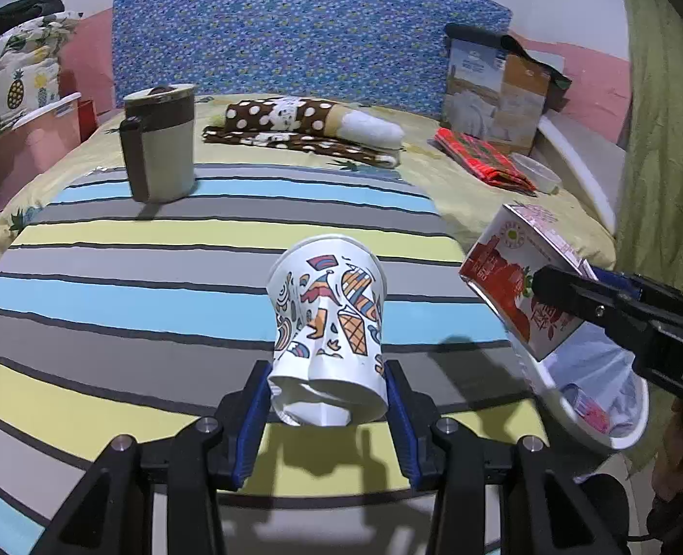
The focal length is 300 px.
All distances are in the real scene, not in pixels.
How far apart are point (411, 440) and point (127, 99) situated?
0.373 metres

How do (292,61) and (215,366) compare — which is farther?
(292,61)

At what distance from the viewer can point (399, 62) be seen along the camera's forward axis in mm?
1140

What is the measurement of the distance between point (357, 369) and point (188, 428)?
5.7 centimetres

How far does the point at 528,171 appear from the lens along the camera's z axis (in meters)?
0.928

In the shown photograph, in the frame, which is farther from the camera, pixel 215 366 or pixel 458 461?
pixel 215 366

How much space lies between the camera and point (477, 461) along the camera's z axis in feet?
0.196

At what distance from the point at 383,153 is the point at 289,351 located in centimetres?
69.5

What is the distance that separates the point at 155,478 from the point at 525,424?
23.2 cm

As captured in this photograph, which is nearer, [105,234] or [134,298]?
[134,298]

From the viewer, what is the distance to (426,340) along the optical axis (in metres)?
0.221

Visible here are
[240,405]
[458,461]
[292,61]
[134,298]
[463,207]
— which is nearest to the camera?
[458,461]

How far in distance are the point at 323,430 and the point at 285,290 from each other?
8.9 centimetres

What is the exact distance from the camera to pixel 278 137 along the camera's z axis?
68.3cm

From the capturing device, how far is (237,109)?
633mm

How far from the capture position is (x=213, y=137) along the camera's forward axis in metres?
0.653

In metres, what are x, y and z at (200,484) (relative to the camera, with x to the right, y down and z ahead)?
(-0.031, 0.046, 0.050)

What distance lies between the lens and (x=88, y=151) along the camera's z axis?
0.595 meters

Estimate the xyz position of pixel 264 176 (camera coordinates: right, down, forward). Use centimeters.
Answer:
(-10.3, -13.8, 38.2)

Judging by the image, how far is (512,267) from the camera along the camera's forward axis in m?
0.141

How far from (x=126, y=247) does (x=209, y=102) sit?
1089mm

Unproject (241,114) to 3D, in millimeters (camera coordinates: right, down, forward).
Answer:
(-244, -409, 637)

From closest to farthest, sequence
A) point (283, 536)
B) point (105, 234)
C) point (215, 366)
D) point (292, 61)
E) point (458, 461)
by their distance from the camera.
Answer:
point (458, 461), point (283, 536), point (215, 366), point (105, 234), point (292, 61)
